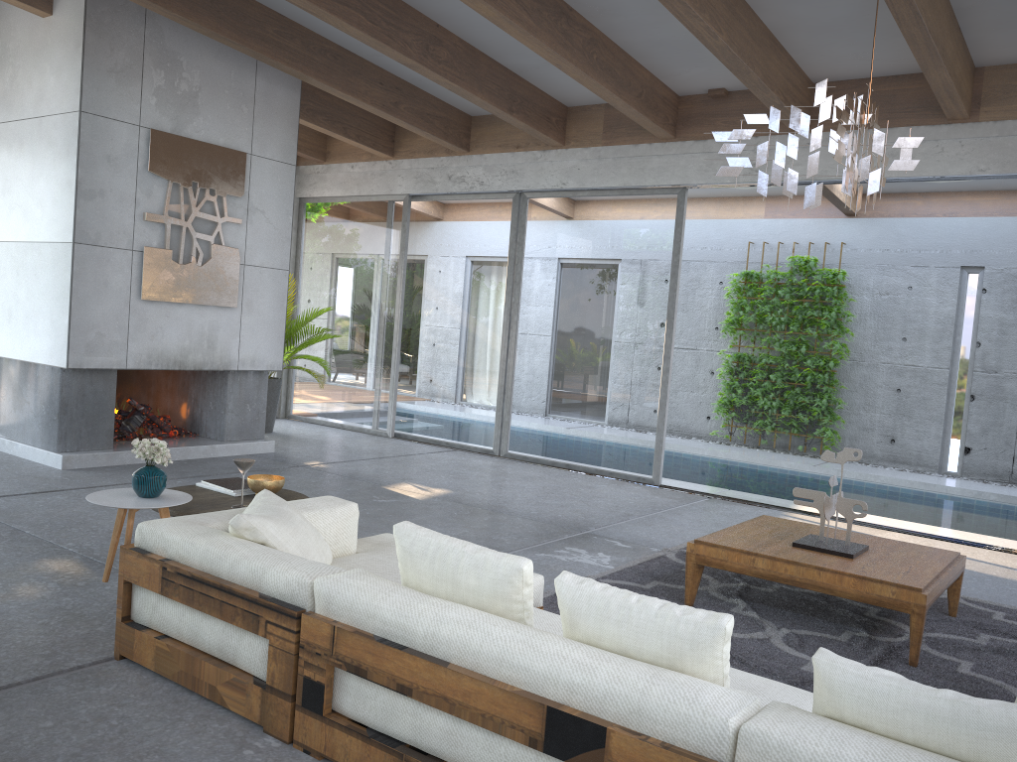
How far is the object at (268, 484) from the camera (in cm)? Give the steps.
Edges: (246, 483), (284, 483)
True size ≈ 17.8 cm
Size in the image = 284 - 246 = 38 px
Focal length ≈ 880 px
Depth = focal length * true size / size in the image = 880 * 17.8 / 38 = 412.2 cm
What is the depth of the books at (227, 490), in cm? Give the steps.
Edges: (195, 482), (252, 493)
True size ≈ 28.2 cm
Size in the image = sqrt((252 - 195)^2 + (493 - 482)^2) = 58 px
Depth = focal length * true size / size in the image = 880 * 28.2 / 58 = 427.9 cm
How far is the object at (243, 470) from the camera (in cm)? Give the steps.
Edges: (243, 458), (243, 506)
True size ≈ 21.4 cm
Size in the image = 506 - 458 = 48 px
Depth = focal length * true size / size in the image = 880 * 21.4 / 48 = 392.3 cm
